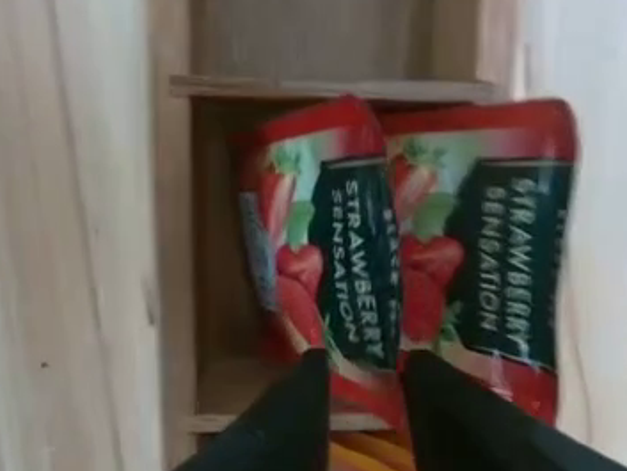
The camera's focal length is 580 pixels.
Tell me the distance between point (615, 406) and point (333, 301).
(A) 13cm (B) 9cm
A
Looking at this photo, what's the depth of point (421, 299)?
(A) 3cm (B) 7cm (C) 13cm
C
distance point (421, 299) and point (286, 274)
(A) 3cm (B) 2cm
A
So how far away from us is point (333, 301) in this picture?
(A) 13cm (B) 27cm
A
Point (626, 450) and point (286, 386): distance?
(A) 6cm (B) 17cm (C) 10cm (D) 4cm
B
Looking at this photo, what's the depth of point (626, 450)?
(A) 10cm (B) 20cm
B
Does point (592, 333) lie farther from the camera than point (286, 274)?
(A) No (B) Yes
B
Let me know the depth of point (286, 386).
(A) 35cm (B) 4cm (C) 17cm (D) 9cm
D
